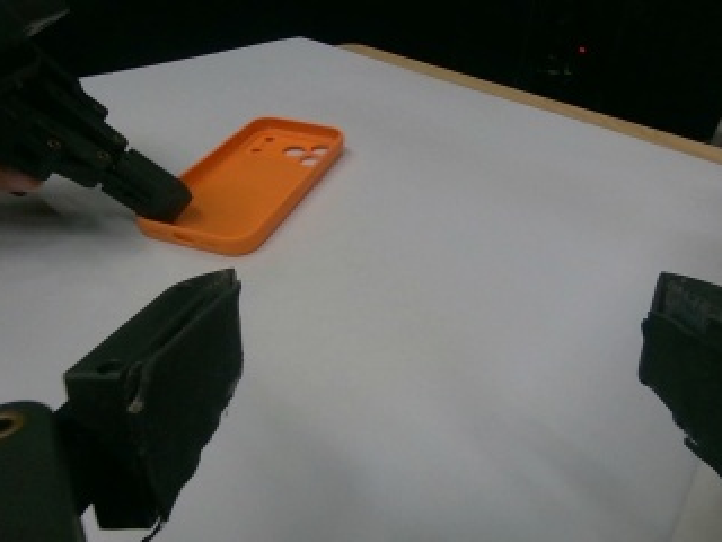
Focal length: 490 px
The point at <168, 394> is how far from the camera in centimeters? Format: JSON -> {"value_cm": 6.7}
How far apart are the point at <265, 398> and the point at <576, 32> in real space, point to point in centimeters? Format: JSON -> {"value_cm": 181.6}
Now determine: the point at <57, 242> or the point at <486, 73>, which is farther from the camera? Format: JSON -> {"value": "point at <486, 73>"}
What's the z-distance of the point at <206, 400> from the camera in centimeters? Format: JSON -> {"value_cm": 7.8}
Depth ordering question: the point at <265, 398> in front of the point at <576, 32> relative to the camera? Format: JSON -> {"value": true}
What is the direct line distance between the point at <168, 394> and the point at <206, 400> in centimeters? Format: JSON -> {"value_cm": 1.1}
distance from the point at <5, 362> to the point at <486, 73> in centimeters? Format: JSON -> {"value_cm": 153.8}
